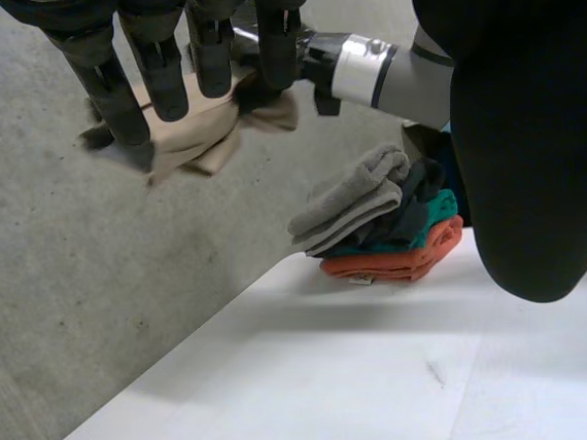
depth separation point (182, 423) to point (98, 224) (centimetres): 17
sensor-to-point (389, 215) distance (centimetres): 62
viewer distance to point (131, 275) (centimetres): 72
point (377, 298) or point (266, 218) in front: point (377, 298)
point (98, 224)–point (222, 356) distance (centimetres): 31
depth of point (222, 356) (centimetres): 65
